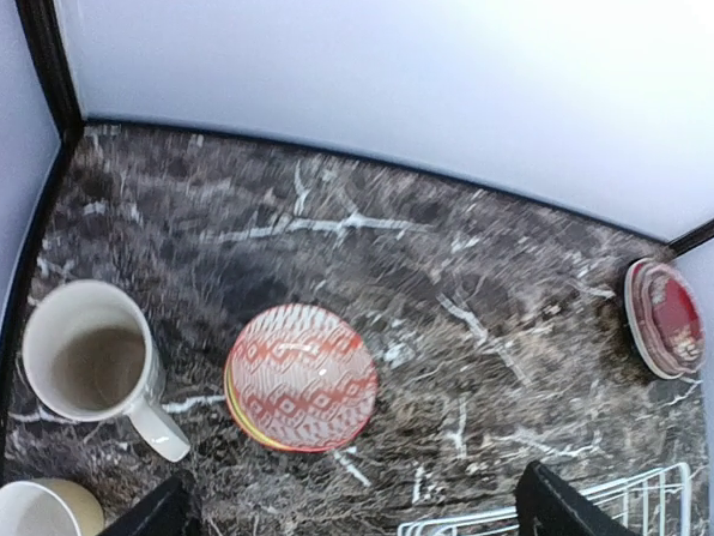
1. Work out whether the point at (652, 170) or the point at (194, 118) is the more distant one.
point at (652, 170)
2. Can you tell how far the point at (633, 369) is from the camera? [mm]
553
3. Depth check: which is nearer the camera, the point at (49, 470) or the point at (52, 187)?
point at (49, 470)
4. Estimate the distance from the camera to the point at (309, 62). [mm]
408
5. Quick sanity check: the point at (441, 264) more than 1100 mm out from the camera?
Nope.
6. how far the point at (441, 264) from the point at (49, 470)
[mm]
488
